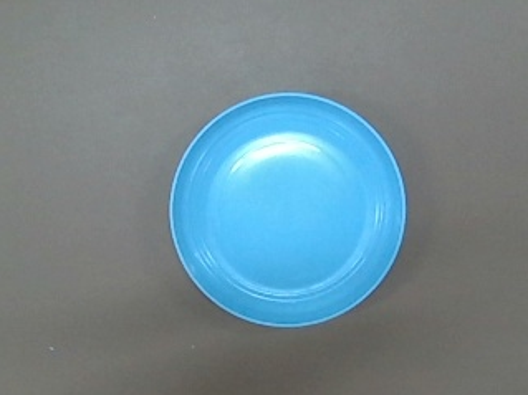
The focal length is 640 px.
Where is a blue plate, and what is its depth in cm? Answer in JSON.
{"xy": [288, 210], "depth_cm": 55.6}
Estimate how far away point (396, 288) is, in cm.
57.4
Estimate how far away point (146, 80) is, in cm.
54.1
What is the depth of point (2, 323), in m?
0.567
